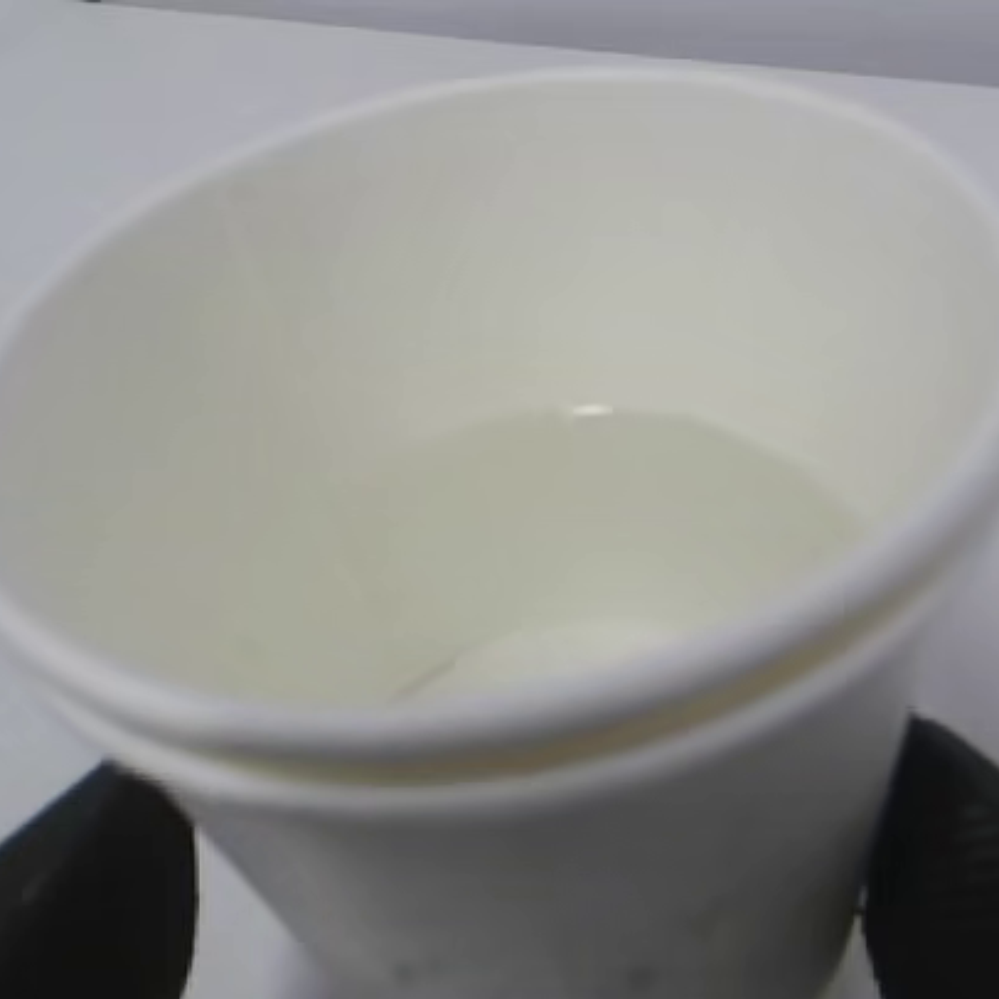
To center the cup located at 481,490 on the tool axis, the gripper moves 5 mm to the left and 22 mm up.
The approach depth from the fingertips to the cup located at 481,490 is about 29 mm.
